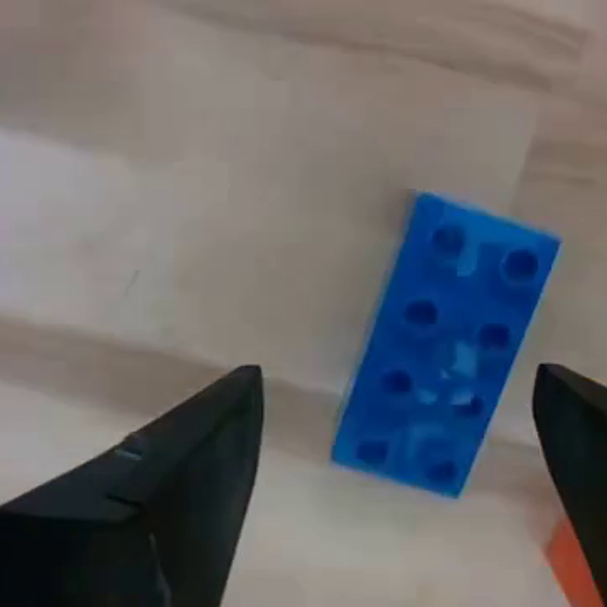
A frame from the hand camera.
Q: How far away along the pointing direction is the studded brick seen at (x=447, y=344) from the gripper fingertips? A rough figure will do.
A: About 0.01 m, forward only.
